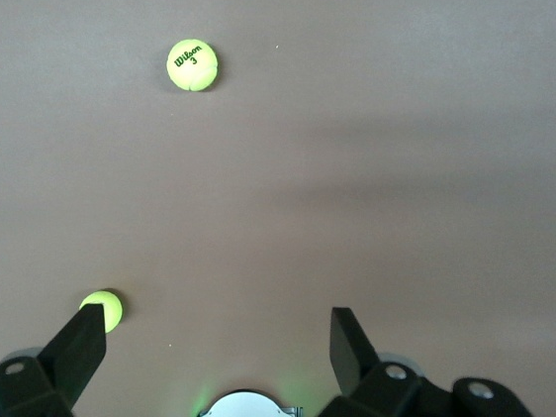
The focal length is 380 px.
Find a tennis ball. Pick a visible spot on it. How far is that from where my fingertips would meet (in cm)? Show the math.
Where the fingertips would meet: pixel (218, 328), depth ≈ 16.4 cm
Tennis ball: pixel (192, 60), depth ≈ 50.0 cm
Forward = object depth - fingertip depth = 50.0 - 16.4 = 33.6 cm
Right of the fingertips ≈ -5.5 cm
Down from the fingertips ≈ -22.2 cm
Straight-line distance = sqrt(forward^2 + right^2 + down^2) = sqrt(33.6^2 + (-5.5)^2 + (-22.2)^2) = 40.6 cm
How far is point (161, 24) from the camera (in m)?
0.546
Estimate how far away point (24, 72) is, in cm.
56.3
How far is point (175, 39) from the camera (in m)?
0.551
